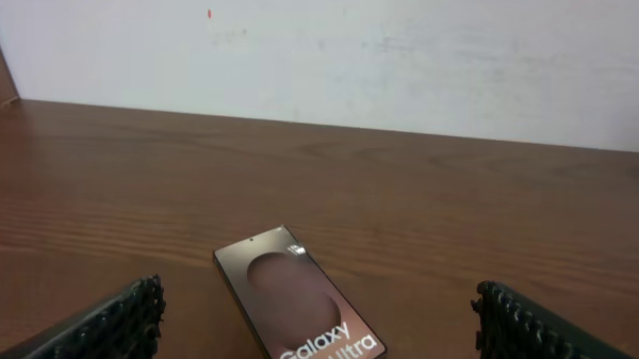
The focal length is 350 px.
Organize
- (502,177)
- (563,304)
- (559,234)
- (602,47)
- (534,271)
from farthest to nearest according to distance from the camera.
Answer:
(602,47) → (502,177) → (559,234) → (534,271) → (563,304)

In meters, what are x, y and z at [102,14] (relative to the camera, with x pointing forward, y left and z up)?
(0.534, 0.333, 0.254)

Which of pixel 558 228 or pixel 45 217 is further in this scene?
pixel 558 228

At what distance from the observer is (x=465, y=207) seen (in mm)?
428

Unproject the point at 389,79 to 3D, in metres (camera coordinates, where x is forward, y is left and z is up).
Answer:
(0.571, -0.116, 0.167)

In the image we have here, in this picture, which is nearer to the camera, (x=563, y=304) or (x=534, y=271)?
(x=563, y=304)

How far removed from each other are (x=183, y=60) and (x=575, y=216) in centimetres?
61.3

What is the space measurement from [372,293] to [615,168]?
523 mm

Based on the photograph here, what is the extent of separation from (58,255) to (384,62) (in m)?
0.49

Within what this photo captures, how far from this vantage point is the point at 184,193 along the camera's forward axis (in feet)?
1.35

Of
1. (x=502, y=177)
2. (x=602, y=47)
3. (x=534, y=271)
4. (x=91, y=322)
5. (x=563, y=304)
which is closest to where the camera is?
(x=91, y=322)

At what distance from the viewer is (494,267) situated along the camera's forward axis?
34.2 centimetres

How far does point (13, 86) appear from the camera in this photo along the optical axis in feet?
1.95

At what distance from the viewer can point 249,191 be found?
1.391 feet

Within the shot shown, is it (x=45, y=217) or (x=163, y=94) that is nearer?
(x=45, y=217)

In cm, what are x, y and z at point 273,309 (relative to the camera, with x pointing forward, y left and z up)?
(28.0, 3.7, -10.5)

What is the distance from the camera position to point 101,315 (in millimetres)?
74

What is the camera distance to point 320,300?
0.935ft

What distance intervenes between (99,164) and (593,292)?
1.890 feet

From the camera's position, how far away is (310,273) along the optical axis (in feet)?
1.01

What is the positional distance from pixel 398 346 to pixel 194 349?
15.2 centimetres

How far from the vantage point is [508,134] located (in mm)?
620

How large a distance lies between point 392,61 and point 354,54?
0.209 feet
